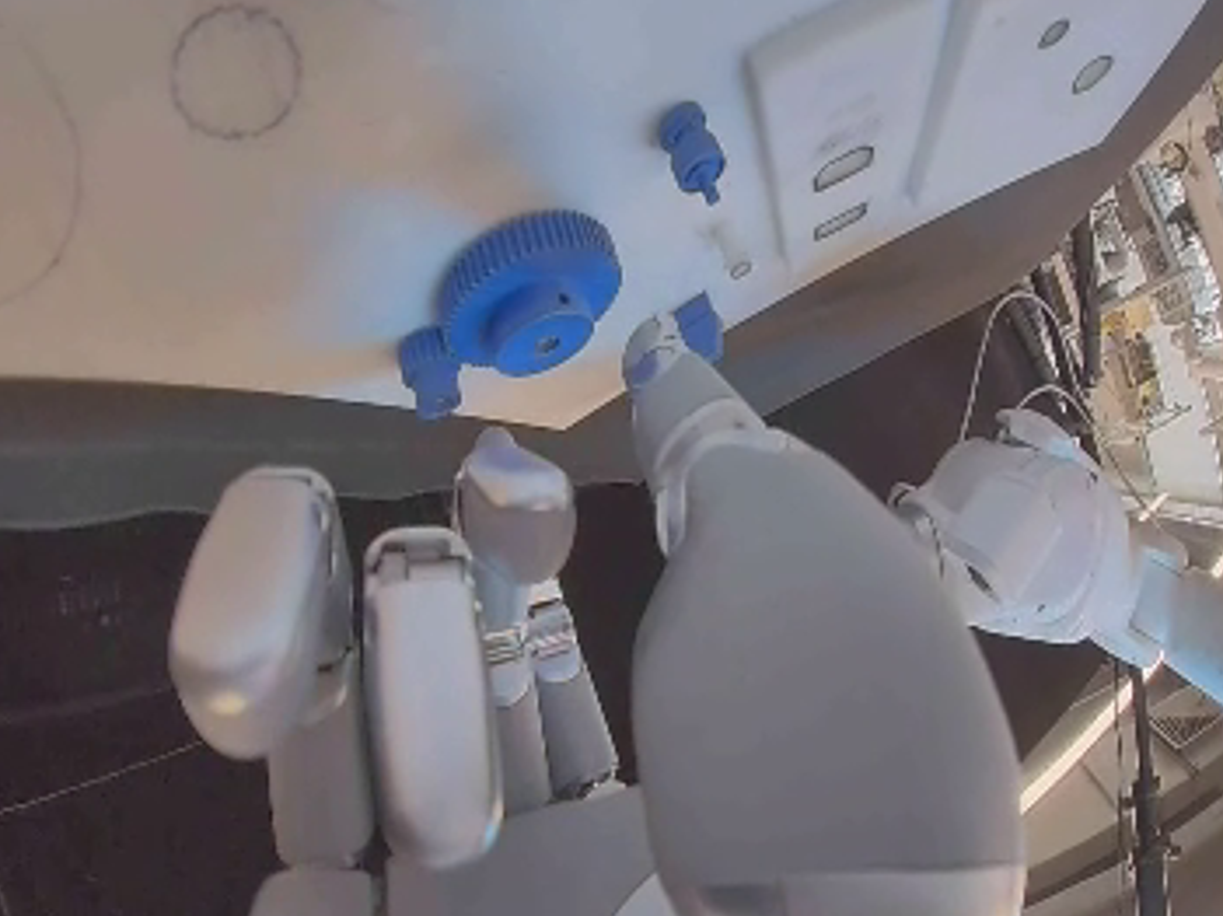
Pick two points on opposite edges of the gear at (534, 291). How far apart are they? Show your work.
Real span ≈ 5.7 cm
Edges: (444, 338), (612, 253)
Span in the image = √((612 − 444)² + (338 − 253)²) = 188 px
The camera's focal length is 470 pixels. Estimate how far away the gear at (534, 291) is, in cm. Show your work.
Distance from the camera = focal length × real span / span in the image = 470 × 5.7 / 188 = 14.2 cm
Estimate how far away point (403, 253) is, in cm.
11.2
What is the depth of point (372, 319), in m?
0.130
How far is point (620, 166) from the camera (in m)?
0.119
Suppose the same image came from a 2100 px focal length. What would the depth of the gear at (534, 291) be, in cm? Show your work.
Distance from the camera = focal length × real span / span in the image = 2100 × 5.7 / 188 = 63.7 cm
